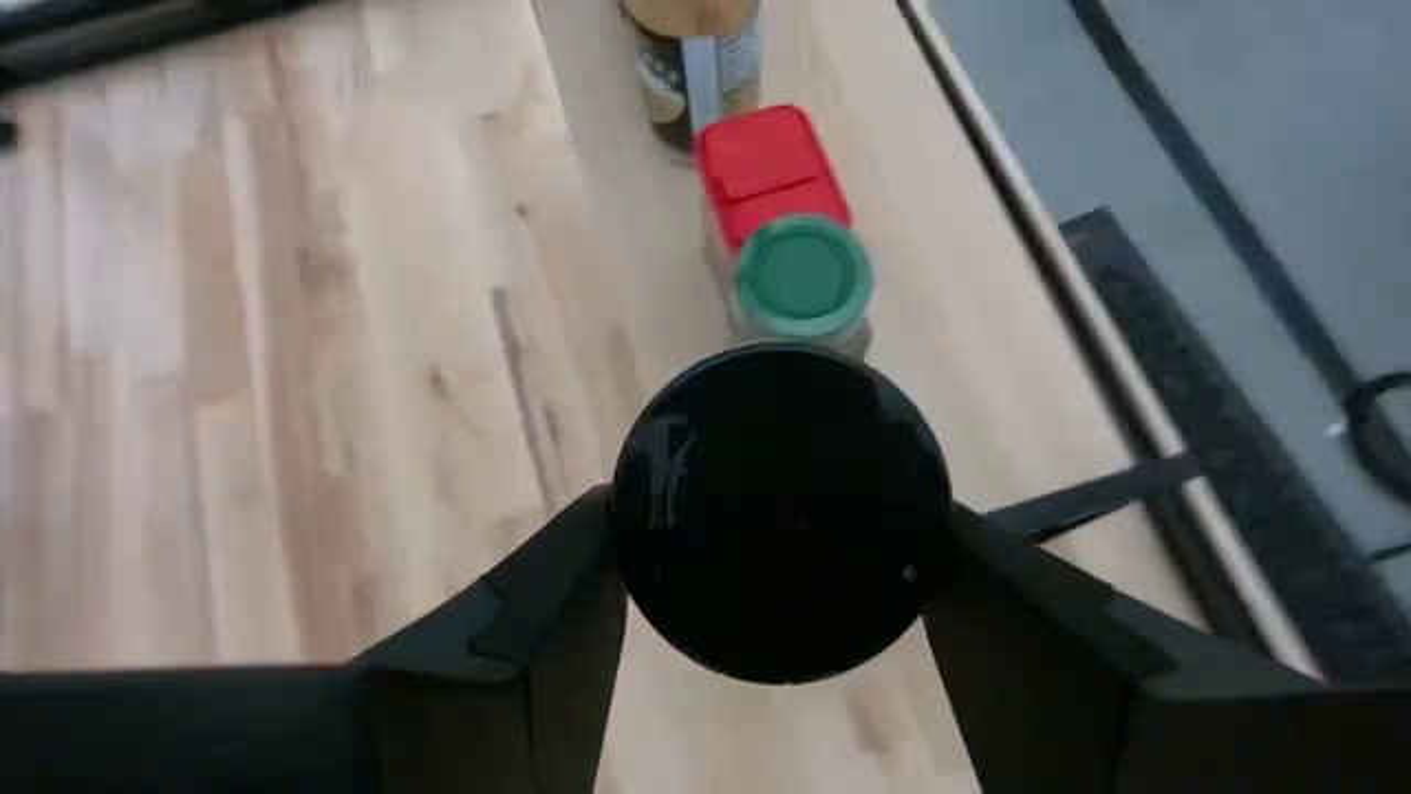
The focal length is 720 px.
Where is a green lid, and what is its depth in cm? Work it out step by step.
Pixel: (805, 267)
Edges: (737, 276), (871, 276)
Size in the image = 871 - 737 = 134 px
Physical size ~ 4.3 cm
Distance from the camera = focal length * physical size / size in the image = 720 * 4.3 / 134 = 23.1 cm
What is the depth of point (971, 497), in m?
0.307
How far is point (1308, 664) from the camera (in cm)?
40.0
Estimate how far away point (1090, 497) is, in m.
0.273
